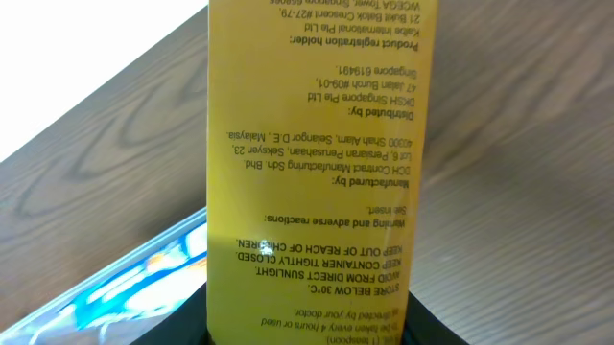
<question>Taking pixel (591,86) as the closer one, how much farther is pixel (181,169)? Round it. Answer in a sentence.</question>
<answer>It's 0.11 meters farther away.</answer>
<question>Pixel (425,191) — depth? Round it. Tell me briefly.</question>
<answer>About 0.28 meters from the camera.</answer>
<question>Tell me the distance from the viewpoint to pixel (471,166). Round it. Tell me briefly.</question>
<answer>Around 0.28 meters.</answer>
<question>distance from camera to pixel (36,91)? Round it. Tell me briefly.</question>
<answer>0.41 meters or so.</answer>
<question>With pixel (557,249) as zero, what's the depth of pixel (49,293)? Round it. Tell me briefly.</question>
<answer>About 0.15 meters.</answer>
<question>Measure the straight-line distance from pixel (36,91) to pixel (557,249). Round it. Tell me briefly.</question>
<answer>Close to 0.61 meters.</answer>
